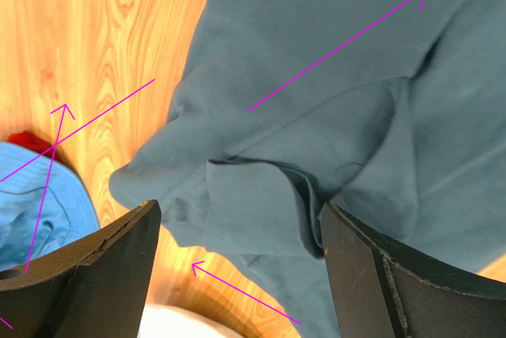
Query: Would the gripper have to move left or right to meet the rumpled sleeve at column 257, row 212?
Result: From what I can see, right.
